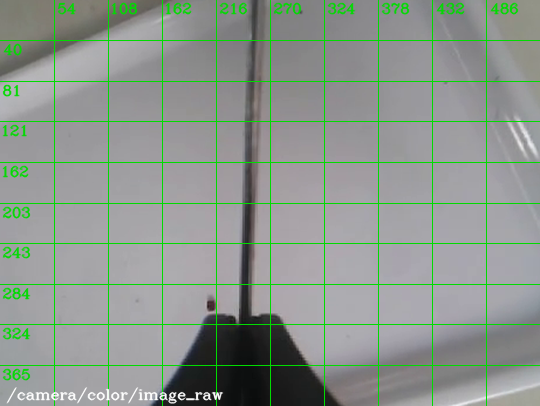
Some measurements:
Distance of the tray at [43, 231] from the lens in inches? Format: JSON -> {"answer_in": 9.9}
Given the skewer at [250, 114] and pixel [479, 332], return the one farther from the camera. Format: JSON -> {"answer": "skewer at [250, 114]"}
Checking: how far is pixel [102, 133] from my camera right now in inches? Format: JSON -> {"answer_in": 10.2}
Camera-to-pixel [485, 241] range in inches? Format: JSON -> {"answer_in": 7.8}
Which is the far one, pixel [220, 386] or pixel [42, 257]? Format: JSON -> {"answer": "pixel [42, 257]"}
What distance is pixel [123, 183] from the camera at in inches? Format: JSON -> {"answer_in": 9.7}
